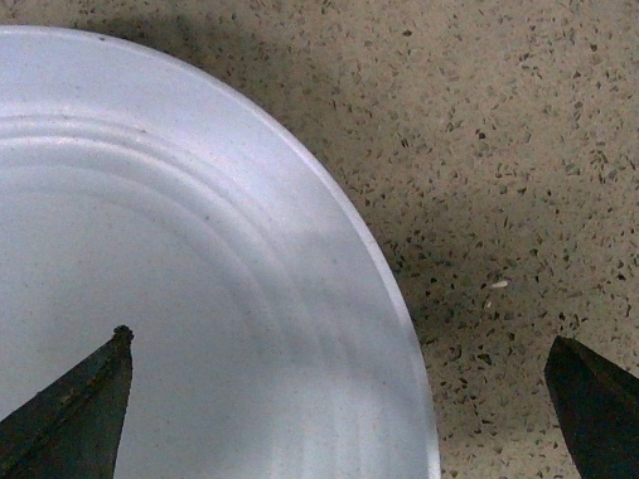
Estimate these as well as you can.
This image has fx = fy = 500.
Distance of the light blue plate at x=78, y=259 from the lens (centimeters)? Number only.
13.7
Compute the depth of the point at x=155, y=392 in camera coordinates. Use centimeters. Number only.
13.1
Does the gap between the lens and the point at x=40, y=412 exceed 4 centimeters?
Yes
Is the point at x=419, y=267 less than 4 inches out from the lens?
No
